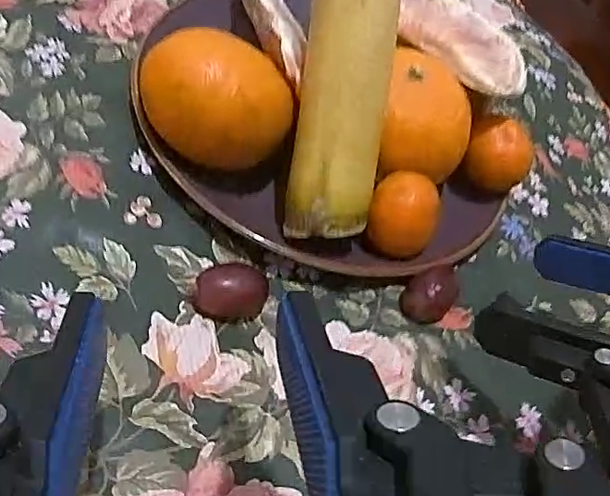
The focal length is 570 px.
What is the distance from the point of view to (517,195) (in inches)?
11.43

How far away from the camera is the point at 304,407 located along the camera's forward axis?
3.72 inches

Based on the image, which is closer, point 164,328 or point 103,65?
point 164,328

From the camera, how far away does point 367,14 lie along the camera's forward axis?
19.4 centimetres

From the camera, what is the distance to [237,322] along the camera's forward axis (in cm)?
20.6

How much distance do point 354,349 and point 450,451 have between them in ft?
0.438

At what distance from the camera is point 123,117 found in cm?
23.6

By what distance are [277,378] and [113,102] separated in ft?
0.467

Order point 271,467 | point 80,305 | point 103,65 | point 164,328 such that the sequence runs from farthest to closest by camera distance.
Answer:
point 103,65 > point 164,328 > point 271,467 > point 80,305

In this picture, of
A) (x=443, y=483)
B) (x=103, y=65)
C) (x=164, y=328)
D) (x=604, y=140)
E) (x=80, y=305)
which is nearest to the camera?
(x=443, y=483)

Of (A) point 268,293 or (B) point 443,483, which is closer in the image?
(B) point 443,483

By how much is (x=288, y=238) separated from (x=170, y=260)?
47mm

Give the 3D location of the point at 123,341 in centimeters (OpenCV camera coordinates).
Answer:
(-6.0, 3.2, 18.4)

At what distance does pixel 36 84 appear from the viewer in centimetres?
22.8

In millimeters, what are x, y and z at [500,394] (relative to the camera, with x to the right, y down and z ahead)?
(79, 59, 213)

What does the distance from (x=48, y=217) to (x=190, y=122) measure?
0.213 feet

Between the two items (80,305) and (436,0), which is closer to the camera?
(80,305)

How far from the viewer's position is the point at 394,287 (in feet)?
0.762

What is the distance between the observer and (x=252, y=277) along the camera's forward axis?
0.203m

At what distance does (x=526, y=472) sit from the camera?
0.077 metres

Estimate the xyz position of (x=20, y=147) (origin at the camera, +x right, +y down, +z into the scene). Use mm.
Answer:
(-116, -40, 211)

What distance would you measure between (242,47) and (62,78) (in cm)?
9.0

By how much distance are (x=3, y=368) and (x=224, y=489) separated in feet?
0.255
